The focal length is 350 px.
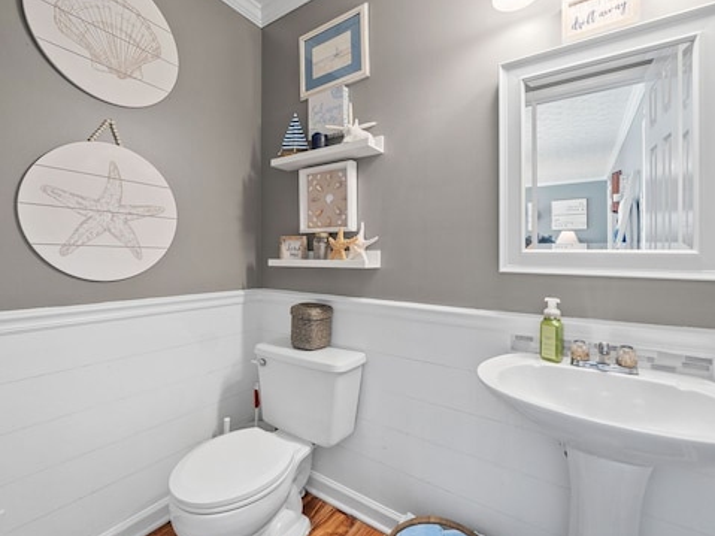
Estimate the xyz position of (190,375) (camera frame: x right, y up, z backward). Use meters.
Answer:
(-0.80, -0.52, -1.62)

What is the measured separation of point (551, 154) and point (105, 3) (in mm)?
1764

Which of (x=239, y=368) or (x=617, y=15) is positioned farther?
(x=239, y=368)

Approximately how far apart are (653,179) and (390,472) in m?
1.44

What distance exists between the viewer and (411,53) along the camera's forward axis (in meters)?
1.47

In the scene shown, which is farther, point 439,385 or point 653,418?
point 439,385

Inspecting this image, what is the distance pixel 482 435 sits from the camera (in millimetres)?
1290

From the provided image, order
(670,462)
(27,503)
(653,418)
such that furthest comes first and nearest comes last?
1. (27,503)
2. (653,418)
3. (670,462)

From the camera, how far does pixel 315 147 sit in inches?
63.6

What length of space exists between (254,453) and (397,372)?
2.14ft

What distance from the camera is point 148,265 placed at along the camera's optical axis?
57.9 inches

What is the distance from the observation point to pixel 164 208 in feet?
5.01

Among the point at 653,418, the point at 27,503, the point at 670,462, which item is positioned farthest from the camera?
the point at 27,503

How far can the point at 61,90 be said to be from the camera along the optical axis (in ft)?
4.10

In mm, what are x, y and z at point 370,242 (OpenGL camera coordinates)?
(55, 110, -1546)

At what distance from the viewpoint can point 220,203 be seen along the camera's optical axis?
69.2 inches

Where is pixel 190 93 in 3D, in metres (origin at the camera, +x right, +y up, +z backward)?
(-0.79, 0.82, -1.64)

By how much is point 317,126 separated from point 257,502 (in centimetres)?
158

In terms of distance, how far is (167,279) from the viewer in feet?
5.08

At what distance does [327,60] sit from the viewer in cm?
169

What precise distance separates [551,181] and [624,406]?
2.34 ft

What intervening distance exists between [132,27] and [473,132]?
4.77 feet

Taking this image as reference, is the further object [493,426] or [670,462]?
[493,426]
